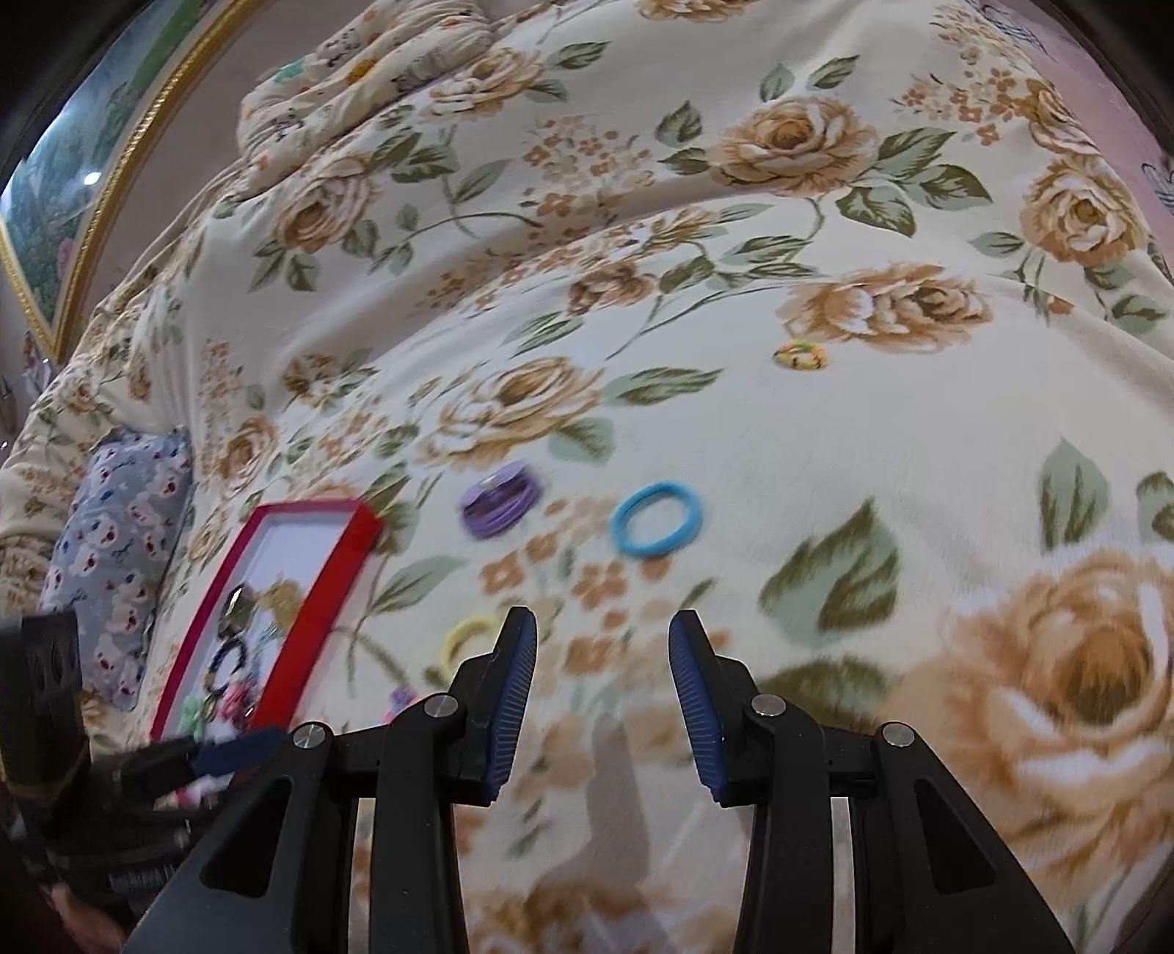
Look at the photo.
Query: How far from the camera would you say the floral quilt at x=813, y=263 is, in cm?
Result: Depth: 29.2cm.
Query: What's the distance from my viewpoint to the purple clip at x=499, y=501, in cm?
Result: Maybe 24.9cm.
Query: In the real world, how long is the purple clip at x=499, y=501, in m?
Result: I'd put the purple clip at x=499, y=501 at 0.049m.
